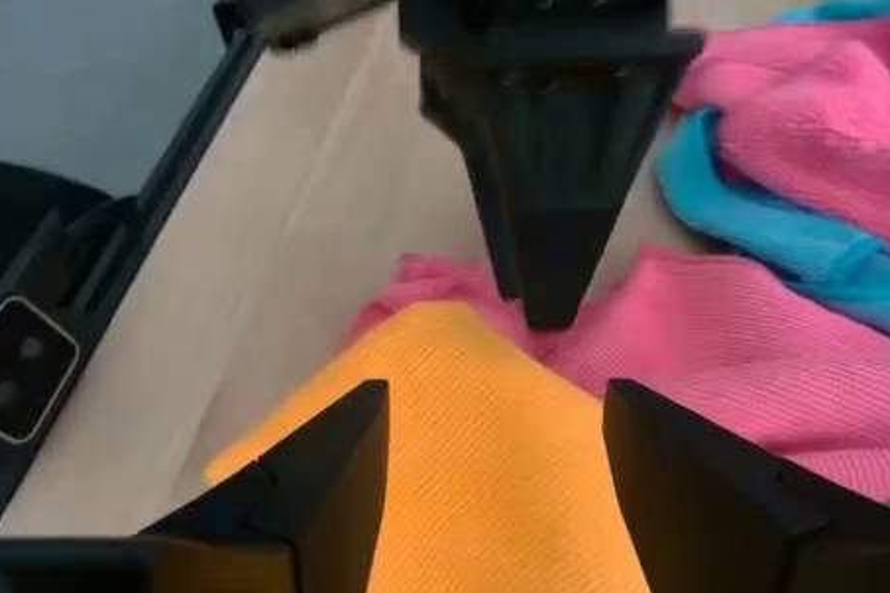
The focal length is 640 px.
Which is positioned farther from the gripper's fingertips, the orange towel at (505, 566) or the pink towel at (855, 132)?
pink towel

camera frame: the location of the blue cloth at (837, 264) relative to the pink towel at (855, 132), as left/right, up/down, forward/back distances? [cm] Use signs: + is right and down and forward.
(-2, 5, -2)

